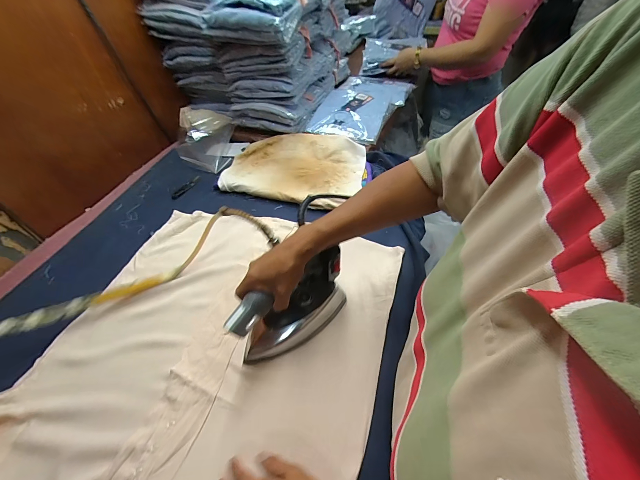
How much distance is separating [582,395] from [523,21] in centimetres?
126.0

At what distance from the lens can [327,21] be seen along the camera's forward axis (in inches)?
35.31

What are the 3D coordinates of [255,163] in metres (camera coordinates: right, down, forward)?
(-0.179, -0.213, 0.758)

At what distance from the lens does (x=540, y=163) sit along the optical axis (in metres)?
0.19

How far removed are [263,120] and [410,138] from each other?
66.5 cm

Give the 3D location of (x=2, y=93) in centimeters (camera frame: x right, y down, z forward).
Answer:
(-64.9, -30.0, 55.6)

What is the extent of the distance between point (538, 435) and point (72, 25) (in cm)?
99.4

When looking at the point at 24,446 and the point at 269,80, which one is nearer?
the point at 24,446

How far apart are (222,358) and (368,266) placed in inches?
11.75

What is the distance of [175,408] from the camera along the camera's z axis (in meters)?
0.39

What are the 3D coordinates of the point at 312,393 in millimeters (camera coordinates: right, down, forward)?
(-11, 222, 392)

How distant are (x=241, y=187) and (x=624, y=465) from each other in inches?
27.62

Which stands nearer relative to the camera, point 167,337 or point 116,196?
point 167,337

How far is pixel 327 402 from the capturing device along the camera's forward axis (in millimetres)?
385

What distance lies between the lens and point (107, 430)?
37.4 centimetres

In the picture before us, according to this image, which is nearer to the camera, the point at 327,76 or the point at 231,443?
the point at 231,443

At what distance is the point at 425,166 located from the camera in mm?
334

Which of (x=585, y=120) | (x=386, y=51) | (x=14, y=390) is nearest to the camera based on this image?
(x=585, y=120)

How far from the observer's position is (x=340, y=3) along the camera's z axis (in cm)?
96.5

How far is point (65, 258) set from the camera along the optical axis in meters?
0.59

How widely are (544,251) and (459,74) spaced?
3.578 ft

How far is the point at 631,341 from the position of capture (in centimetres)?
10.0

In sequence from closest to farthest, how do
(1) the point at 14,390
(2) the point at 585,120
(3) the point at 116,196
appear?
(2) the point at 585,120
(1) the point at 14,390
(3) the point at 116,196
